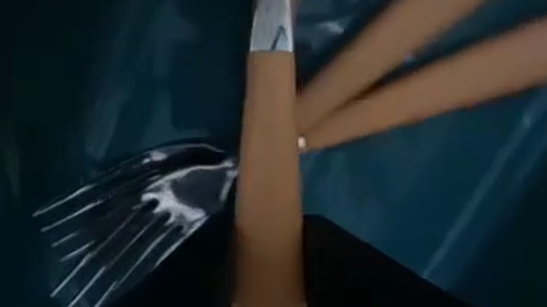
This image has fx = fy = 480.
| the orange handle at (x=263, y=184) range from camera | 10 centimetres |
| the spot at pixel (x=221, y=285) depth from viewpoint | 8 centimetres |
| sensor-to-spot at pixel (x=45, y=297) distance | 18 centimetres |
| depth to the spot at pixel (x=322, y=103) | 16 centimetres |
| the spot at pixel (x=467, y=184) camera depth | 18 centimetres |
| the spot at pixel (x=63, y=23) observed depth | 15 centimetres |
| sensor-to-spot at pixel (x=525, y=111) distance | 17 centimetres |
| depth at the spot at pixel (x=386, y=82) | 16 centimetres |
